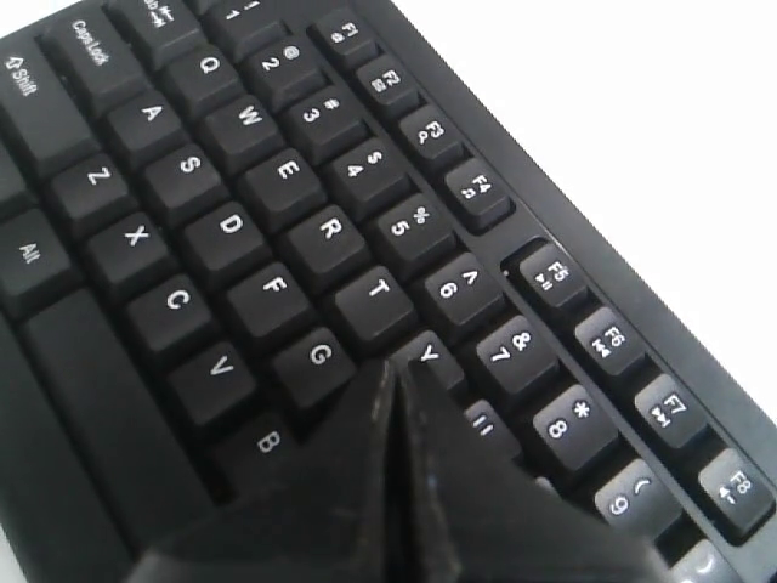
Fingers up or down in cam image for the keyboard at (x=260, y=197): up
the keyboard at (x=260, y=197) left-right relation to gripper: left
jaw tips to the keyboard at (x=260, y=197) forward along the approach axis: 4 centimeters
